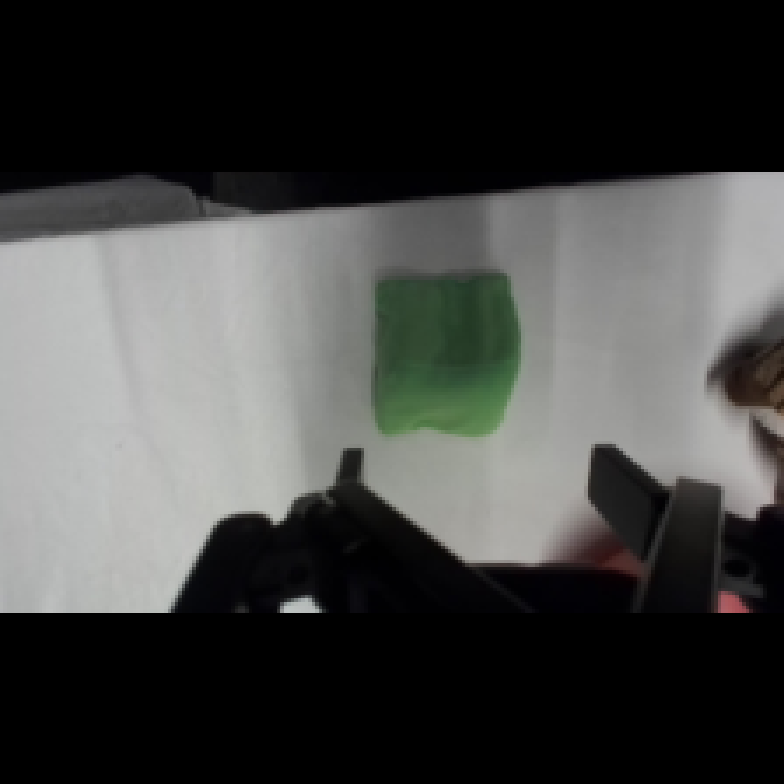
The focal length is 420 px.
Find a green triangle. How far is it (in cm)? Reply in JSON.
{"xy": [446, 351], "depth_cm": 22.6}
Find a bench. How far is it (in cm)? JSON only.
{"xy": [176, 386], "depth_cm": 27.2}
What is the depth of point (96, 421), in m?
0.277
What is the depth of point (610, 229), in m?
0.249
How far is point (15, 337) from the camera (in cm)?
26.4
